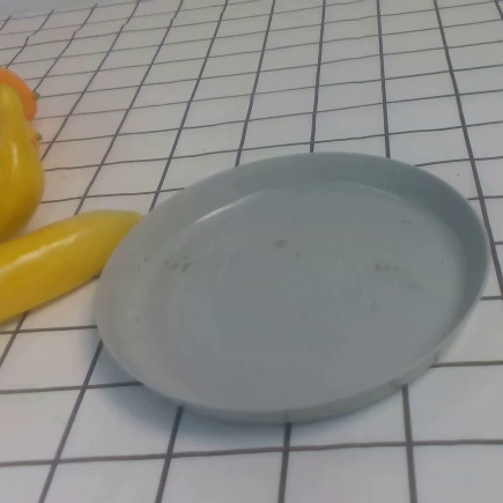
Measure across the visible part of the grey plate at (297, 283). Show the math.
True size ≈ 18.7 cm
Edge pixels: (98, 287), (481, 287)
Size in pixels = 481 − 98 = 383 px
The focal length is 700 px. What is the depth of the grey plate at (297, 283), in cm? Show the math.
Depth = focal length × true size ÷ size in pixels = 700 × 18.7 ÷ 383 = 34.2 cm
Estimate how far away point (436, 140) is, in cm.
45.1
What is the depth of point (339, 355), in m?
0.315
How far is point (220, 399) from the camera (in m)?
0.306
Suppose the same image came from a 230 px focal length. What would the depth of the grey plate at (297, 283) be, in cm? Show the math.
Depth = focal length × true size ÷ size in pixels = 230 × 18.7 ÷ 383 = 11.2 cm
